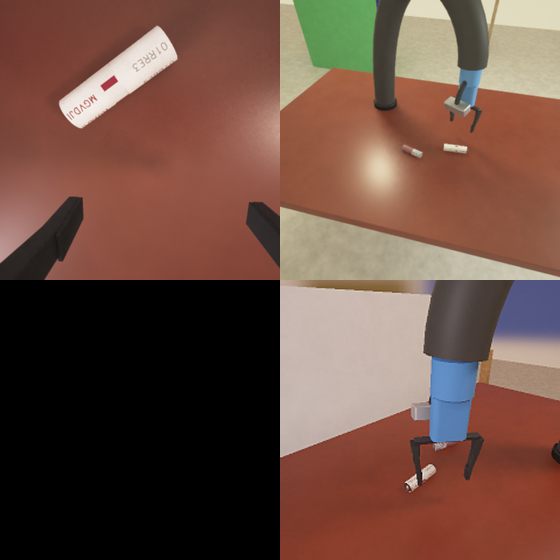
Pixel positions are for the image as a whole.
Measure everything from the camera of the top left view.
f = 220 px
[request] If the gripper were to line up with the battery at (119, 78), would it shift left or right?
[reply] Left
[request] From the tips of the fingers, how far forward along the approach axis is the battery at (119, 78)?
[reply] 3.2 centimeters
